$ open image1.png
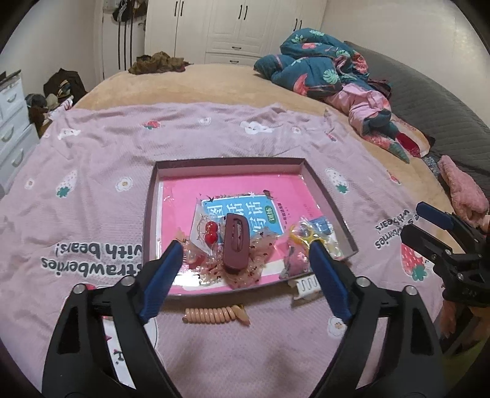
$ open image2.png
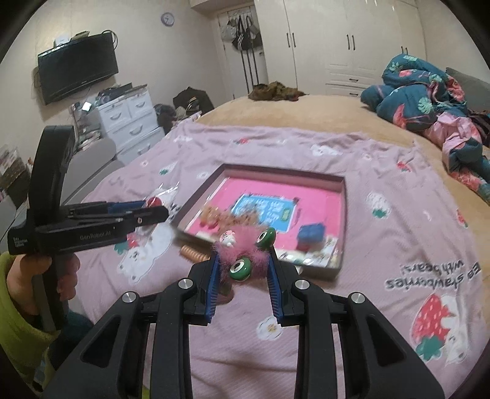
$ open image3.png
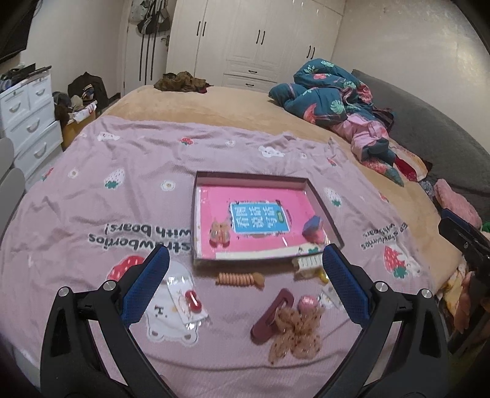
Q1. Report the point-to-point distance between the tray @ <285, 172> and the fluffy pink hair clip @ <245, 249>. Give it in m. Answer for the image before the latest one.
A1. Best guess: 0.353 m.

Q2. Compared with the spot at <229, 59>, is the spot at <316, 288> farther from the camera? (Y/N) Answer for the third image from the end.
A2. N

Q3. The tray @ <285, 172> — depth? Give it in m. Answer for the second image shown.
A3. Roughly 0.426 m.

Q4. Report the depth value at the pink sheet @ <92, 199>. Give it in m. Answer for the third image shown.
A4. Roughly 0.323 m from the viewpoint.

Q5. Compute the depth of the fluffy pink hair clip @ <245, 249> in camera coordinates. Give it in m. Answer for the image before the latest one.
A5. I'd estimate 0.100 m.

